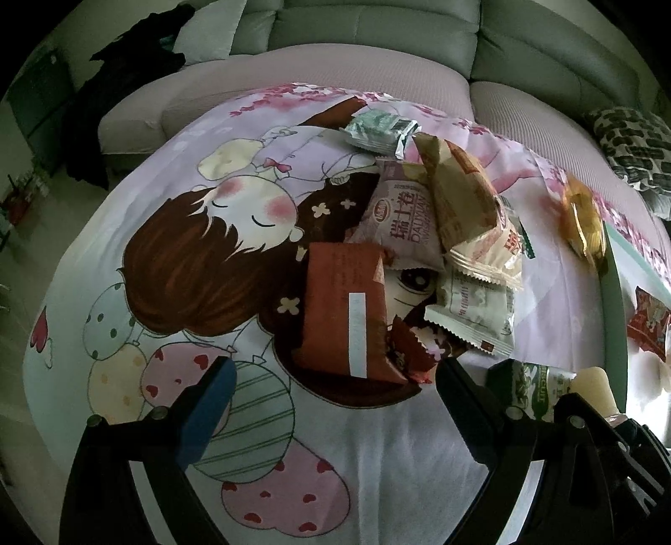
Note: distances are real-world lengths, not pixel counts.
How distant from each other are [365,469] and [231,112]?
39.8 cm

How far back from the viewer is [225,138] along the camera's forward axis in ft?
0.750

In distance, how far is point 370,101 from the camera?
0.908ft

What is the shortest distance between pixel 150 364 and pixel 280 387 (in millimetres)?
85

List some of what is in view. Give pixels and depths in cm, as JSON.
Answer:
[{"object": "brown-red packet", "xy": [344, 310], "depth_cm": 12.4}, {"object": "cartoon-print cloth", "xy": [168, 260], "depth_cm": 15.8}]

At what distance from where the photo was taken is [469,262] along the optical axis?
11.4 cm

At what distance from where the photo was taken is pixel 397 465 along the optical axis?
10.7cm

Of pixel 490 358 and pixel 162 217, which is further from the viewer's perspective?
pixel 162 217

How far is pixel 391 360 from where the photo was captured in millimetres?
116

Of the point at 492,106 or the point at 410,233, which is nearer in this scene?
the point at 410,233

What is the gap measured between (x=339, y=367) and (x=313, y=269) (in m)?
0.052

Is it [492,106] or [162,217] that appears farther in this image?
[492,106]

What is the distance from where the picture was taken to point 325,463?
10.8 cm

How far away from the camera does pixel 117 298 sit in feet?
0.461

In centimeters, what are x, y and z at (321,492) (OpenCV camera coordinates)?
(-0.6, 10.4, 10.0)

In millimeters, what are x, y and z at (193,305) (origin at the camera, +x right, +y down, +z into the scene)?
(-89, 11, 145)

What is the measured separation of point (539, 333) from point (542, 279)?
0.159ft

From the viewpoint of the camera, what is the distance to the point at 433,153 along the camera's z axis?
0.133 metres
